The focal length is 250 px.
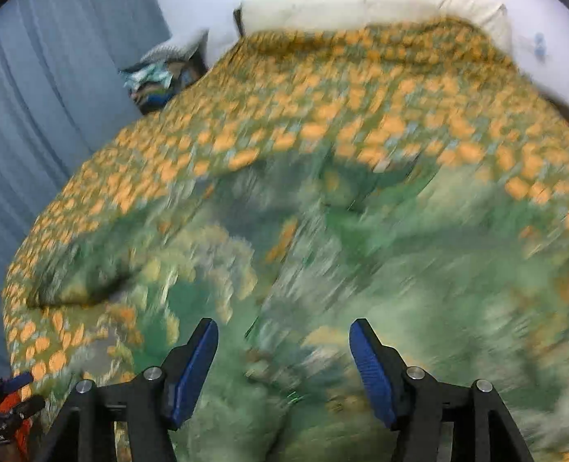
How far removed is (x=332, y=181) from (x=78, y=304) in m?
0.394

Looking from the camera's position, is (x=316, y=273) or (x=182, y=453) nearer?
(x=182, y=453)

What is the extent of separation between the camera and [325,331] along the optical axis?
0.168 metres

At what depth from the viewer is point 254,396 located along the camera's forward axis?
0.146m

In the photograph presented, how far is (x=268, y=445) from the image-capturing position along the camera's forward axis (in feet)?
0.386

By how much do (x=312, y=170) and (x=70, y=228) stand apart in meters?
0.600

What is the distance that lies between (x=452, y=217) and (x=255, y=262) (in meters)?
0.195

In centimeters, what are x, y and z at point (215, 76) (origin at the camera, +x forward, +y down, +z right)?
(125.6, -92.9, -39.7)

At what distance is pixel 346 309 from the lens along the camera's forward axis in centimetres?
17.6

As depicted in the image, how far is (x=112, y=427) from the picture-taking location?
0.048 m

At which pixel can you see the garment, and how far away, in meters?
(320, 283), 0.197 meters

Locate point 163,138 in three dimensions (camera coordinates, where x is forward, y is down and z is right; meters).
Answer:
(0.674, -0.292, -0.366)

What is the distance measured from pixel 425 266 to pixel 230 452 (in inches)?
7.92

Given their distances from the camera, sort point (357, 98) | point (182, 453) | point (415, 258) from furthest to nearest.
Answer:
point (357, 98) → point (415, 258) → point (182, 453)

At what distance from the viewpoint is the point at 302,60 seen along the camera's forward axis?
99.6 centimetres

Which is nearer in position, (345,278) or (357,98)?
(345,278)

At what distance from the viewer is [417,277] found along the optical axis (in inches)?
6.90

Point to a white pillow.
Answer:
[360,4]

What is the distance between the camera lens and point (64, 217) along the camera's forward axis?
53.1 centimetres
